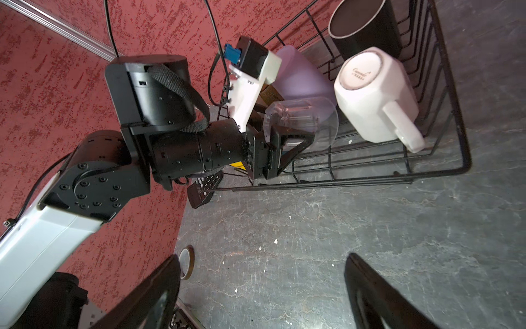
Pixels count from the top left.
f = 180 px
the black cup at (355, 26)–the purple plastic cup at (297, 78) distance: 10 cm
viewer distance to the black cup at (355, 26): 26 cm
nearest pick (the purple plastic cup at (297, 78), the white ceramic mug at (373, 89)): the white ceramic mug
